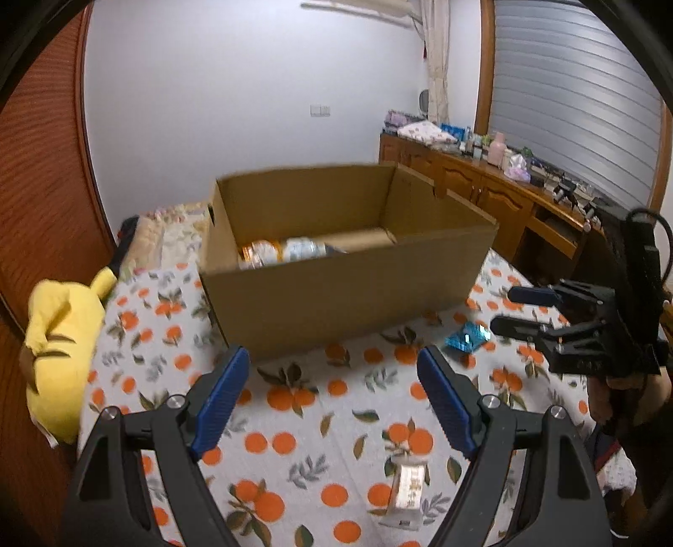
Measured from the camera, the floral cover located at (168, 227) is 985 mm away.
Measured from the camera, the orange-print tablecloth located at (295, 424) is 199 mm away.
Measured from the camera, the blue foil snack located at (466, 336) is 267 mm away.
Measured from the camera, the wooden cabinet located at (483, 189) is 1293 mm away.
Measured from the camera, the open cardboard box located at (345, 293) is 222 mm away.
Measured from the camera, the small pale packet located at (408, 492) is 140 mm away.
